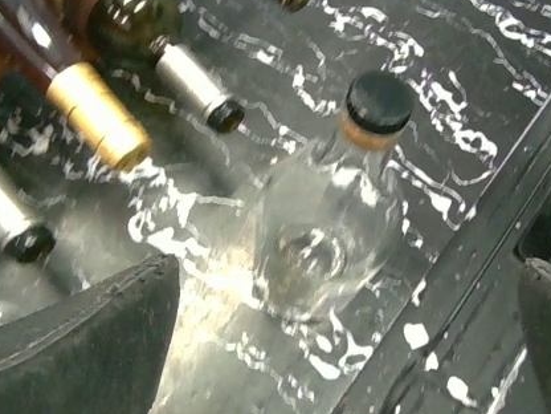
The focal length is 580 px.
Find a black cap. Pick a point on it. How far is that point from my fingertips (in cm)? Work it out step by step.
Where the fingertips would meet: at (346, 269), depth ≈ 14.9 cm
Black cap: at (379, 96), depth ≈ 23.9 cm
Forward = object depth - fingertip depth = 23.9 - 14.9 = 9.0 cm
Right of the fingertips ≈ 1.2 cm
Down from the fingertips ≈ -6.1 cm
Straight-line distance = sqrt(forward^2 + right^2 + down^2) = sqrt(9.0^2 + 1.2^2 + (-6.1)^2) = 10.9 cm
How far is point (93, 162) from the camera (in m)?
0.467
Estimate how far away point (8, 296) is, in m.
0.414
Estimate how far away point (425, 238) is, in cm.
50.1
